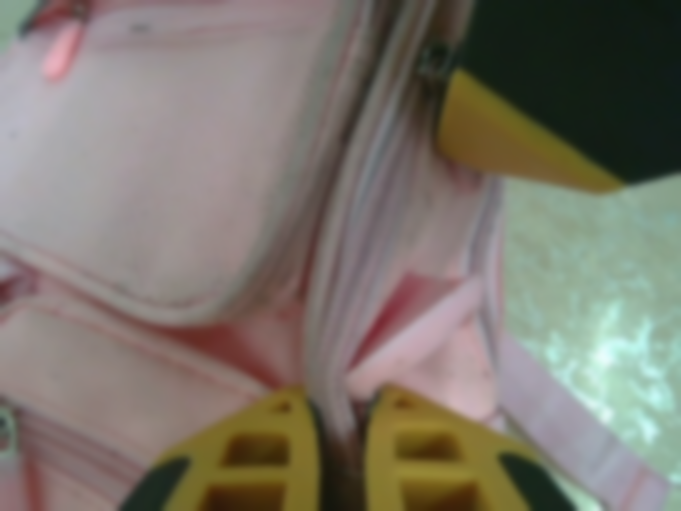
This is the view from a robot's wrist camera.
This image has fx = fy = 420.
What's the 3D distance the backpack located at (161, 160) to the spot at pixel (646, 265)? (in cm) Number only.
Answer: 24.1
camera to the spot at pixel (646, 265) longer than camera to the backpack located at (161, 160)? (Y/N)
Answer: Y
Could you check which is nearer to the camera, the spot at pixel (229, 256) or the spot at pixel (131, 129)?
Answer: spot at pixel (229, 256)
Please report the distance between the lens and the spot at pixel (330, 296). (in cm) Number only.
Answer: 7.3
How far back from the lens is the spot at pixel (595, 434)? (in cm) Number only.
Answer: 17.8
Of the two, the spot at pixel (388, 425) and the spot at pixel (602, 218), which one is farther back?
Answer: spot at pixel (602, 218)
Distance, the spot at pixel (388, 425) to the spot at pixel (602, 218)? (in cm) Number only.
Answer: 22.2
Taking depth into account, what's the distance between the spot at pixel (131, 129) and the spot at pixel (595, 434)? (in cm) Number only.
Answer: 21.1
